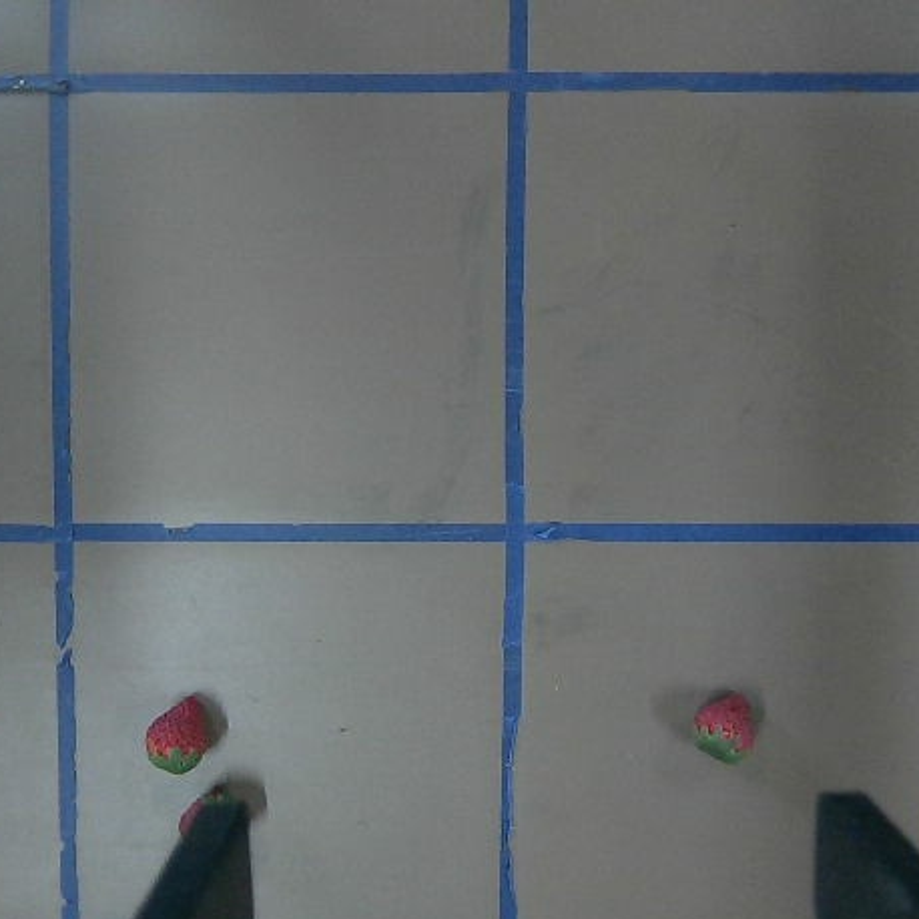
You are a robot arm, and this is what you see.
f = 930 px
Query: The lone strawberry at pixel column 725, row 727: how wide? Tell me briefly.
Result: Around 30 mm, I'd say.
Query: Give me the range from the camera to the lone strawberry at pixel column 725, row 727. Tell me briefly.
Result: About 476 mm from the camera.
